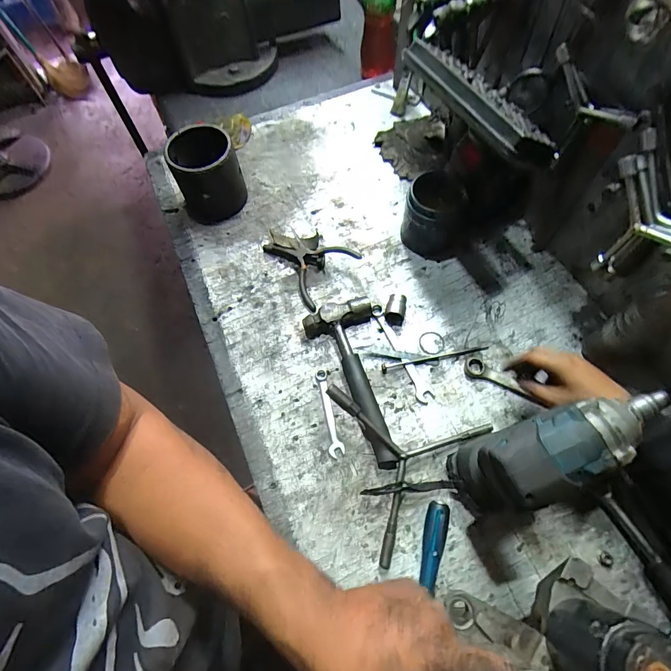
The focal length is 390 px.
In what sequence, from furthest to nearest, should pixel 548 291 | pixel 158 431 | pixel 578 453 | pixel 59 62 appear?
pixel 59 62, pixel 548 291, pixel 158 431, pixel 578 453

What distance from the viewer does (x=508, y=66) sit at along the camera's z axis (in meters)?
0.56

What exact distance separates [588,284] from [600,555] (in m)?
0.38

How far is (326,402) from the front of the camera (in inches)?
21.72

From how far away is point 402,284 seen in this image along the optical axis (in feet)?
2.07

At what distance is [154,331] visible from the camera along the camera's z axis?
59.38 inches

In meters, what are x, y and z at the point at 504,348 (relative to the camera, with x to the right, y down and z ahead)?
(0.256, 0.020, 0.585)

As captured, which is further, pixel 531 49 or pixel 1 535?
pixel 531 49

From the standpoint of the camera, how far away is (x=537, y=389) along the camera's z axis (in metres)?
0.46

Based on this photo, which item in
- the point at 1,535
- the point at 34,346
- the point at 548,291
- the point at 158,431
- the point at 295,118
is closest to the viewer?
the point at 1,535

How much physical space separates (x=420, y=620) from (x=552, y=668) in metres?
0.10

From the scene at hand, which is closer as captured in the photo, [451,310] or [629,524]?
[629,524]

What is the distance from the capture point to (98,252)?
5.357 feet

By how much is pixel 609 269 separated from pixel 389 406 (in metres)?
0.32

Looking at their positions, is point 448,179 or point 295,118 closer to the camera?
point 448,179

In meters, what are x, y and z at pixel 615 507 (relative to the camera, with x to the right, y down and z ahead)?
(0.341, 0.210, 0.470)

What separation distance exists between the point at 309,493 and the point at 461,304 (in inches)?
14.42

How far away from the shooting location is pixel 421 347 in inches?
22.95

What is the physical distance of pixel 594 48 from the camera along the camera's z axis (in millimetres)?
460

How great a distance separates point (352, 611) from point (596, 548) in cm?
36.0

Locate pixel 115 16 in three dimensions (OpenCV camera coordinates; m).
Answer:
(-0.398, -0.577, 0.698)

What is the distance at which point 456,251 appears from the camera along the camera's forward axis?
0.65 m

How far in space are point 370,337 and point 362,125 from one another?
0.48 m
